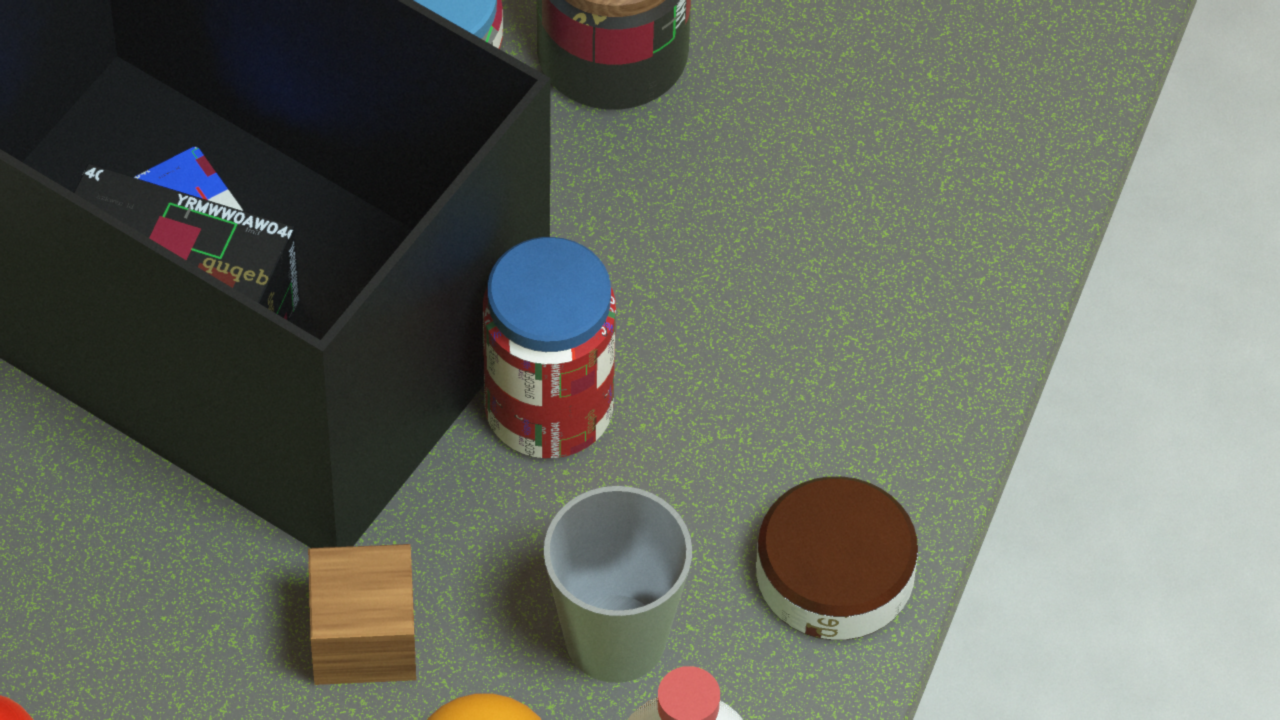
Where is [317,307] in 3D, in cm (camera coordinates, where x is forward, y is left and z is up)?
(272.7, 17.8, 2.9)

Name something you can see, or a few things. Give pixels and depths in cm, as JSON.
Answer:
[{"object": "cube", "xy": [361, 614], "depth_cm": 257.1}, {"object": "can", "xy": [836, 558], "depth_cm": 261.4}]

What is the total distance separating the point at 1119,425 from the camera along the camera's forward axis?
3459mm

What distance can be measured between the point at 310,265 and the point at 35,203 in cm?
24.8

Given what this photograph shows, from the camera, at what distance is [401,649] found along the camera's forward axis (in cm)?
258.0

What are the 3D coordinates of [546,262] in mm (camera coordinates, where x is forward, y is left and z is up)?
(2601, 49, 51)

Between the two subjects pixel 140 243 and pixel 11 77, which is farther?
pixel 11 77

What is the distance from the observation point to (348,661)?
2588 mm

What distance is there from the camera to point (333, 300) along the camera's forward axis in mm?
2730

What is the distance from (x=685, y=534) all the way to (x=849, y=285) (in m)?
0.252

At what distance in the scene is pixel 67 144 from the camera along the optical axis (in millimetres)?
2780

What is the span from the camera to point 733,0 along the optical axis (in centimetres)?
284.3

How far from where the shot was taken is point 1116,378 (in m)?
3.479

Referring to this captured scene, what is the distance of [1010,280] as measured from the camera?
2.748 meters

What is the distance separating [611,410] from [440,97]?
200mm

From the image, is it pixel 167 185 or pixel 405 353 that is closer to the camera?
pixel 405 353

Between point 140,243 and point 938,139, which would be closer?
point 140,243

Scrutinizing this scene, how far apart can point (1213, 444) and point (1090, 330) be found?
4.86 inches
